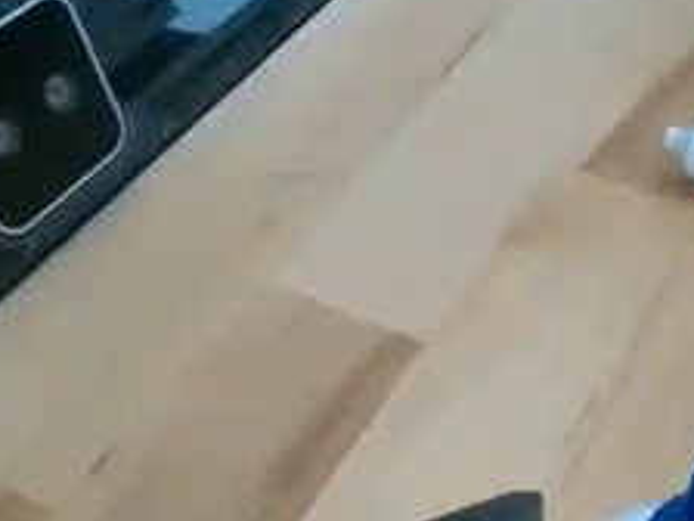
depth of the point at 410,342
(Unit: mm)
230 mm

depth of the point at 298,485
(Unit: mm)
207 mm

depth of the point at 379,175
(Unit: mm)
273 mm

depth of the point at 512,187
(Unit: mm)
263 mm

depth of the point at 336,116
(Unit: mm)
292 mm

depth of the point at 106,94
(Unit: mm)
264 mm

